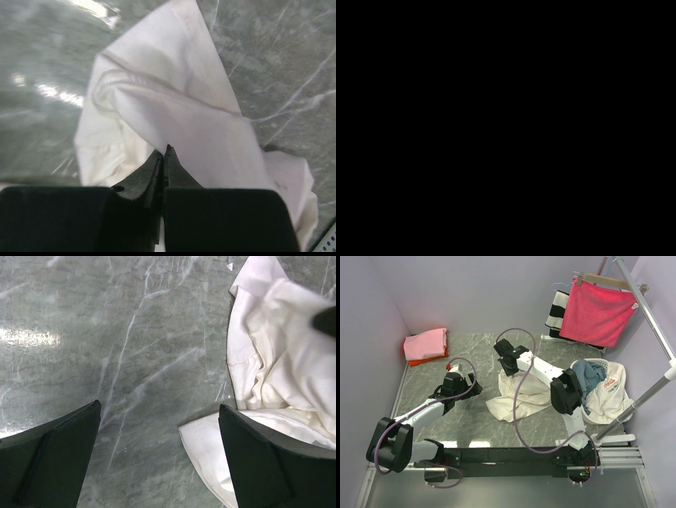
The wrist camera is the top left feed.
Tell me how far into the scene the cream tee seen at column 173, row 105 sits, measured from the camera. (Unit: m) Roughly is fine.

0.19 metres

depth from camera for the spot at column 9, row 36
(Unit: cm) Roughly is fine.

17 centimetres

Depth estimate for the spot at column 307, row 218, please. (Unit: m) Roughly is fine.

0.27 metres

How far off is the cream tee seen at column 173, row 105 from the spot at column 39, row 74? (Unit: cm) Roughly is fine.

12 centimetres

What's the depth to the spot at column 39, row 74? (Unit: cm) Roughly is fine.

18 centimetres

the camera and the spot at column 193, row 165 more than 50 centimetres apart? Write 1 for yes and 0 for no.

0

